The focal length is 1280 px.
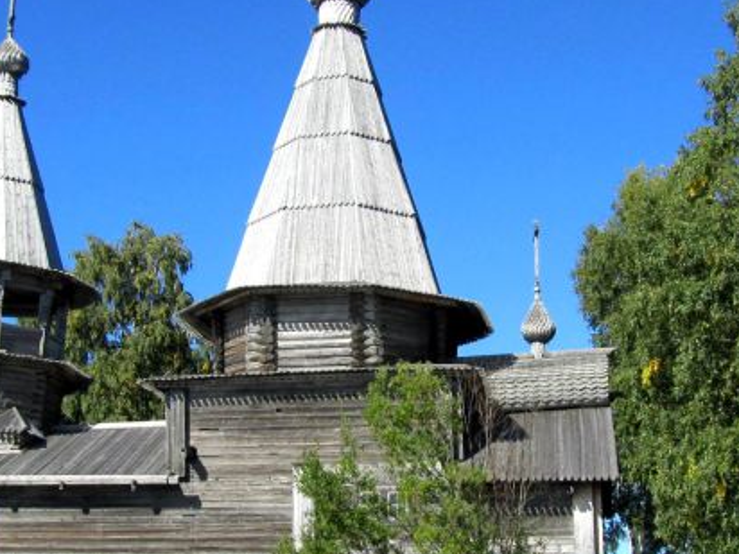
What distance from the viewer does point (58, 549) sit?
2480cm

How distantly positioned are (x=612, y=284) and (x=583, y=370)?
847cm

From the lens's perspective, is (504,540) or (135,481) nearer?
(504,540)

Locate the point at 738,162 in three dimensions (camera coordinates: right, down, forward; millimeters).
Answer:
(6127, -1897, 21475)

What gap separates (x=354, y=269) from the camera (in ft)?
82.5

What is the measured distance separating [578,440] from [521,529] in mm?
5418

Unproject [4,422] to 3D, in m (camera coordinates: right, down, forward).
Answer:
(-7.71, 3.07, 26.71)

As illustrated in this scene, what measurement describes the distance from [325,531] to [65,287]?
41.6ft

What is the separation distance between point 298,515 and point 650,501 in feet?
36.6

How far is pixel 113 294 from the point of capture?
39819mm

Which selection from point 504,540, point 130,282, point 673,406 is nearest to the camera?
point 504,540

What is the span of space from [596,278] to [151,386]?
13.7m

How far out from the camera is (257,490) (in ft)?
79.3

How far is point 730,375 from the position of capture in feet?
64.3

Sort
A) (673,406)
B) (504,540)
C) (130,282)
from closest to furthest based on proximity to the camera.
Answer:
(504,540)
(673,406)
(130,282)

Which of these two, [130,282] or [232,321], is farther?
[130,282]

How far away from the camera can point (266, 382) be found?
2441cm

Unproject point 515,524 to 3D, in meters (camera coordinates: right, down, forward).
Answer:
(2.19, 3.71, 19.00)

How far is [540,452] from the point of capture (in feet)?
77.8

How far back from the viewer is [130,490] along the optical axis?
2461cm

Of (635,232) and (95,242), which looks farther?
(95,242)

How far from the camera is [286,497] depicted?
78.9 ft

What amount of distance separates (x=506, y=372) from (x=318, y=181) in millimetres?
5558
